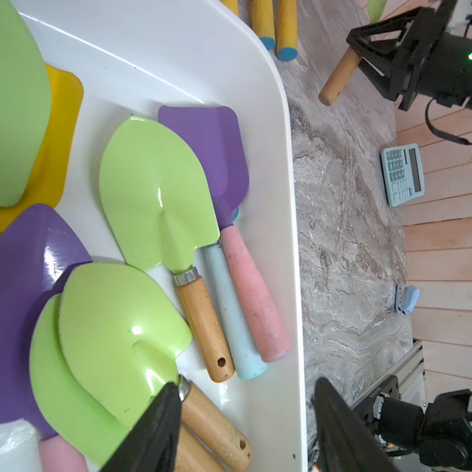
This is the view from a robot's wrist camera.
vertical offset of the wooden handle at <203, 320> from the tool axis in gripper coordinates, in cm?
Go 5.2 cm down.
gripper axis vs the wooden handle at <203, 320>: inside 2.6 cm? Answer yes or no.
No
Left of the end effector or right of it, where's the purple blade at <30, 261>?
That's left.
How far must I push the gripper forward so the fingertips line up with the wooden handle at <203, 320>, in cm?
Still 9.1 cm.
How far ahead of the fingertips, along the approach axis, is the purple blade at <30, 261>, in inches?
The purple blade at <30, 261>: 2.1 in.
